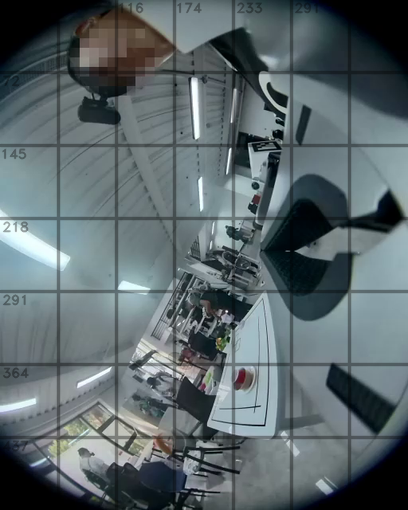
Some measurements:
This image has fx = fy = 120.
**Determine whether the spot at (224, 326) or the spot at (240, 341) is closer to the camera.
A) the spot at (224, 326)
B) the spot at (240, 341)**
B

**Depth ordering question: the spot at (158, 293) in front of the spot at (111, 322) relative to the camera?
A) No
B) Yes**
A

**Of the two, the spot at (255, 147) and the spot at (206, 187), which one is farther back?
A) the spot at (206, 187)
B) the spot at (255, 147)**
A

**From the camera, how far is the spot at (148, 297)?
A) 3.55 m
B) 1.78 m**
A

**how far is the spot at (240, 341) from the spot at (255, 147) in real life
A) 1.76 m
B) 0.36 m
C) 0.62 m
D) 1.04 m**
D

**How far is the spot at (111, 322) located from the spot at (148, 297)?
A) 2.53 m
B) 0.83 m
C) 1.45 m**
C

